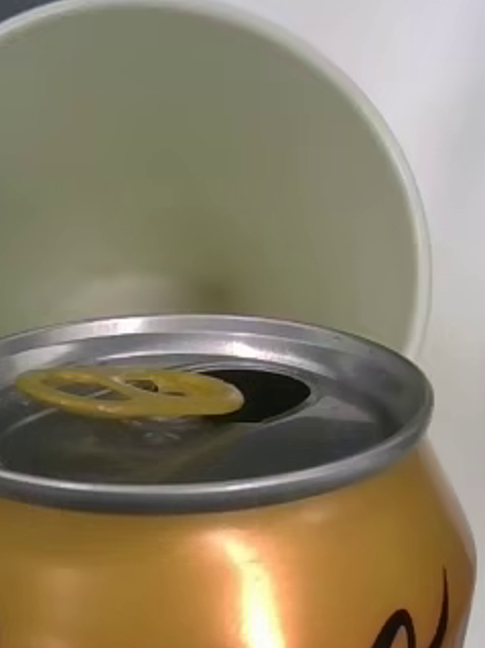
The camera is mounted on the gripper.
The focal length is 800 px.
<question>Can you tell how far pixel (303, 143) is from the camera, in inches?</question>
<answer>Somewhere near 14 in.</answer>
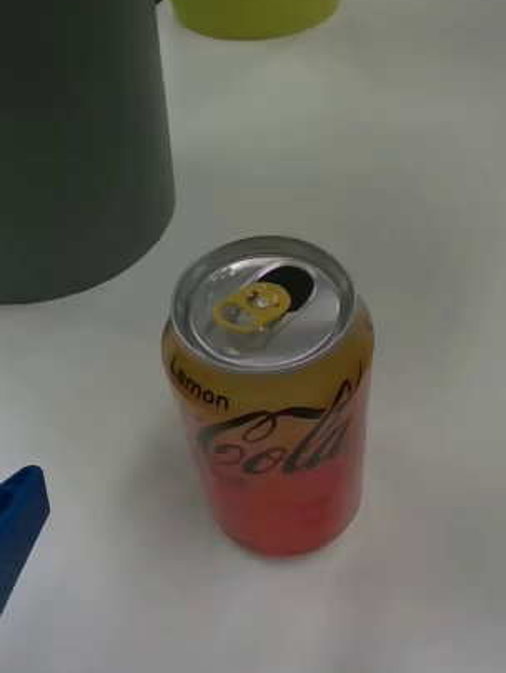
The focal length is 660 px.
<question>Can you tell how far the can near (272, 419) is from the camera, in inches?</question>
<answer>Somewhere near 7 in.</answer>
